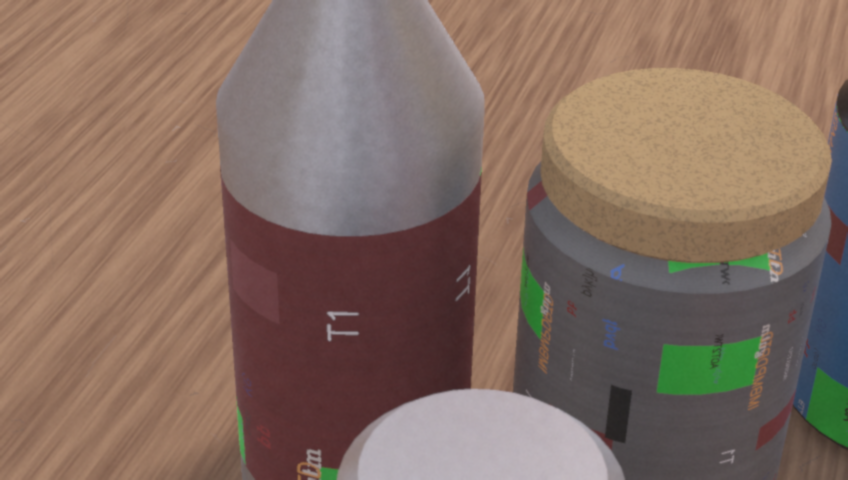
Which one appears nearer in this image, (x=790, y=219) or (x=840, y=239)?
(x=790, y=219)

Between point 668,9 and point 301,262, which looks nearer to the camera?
point 301,262

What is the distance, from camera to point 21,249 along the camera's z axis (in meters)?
0.551

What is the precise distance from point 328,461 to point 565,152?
0.372 feet

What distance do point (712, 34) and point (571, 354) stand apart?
35.7 cm

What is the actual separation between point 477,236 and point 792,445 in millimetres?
140

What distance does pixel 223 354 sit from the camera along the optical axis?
0.505 meters

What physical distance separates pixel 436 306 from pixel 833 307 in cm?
13.2

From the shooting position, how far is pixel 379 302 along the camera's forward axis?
38.2 centimetres

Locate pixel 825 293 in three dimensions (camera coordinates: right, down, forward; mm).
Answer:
(120, 16, 452)

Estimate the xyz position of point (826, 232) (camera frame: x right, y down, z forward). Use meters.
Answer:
(0.099, -0.002, 0.371)

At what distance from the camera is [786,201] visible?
348mm

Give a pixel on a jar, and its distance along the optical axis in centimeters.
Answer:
(673,269), 35.2 centimeters

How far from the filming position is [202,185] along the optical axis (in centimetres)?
58.7

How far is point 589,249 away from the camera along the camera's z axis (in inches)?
14.15

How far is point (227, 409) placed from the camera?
1.584ft

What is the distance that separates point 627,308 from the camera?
0.358 metres

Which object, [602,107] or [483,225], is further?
[483,225]
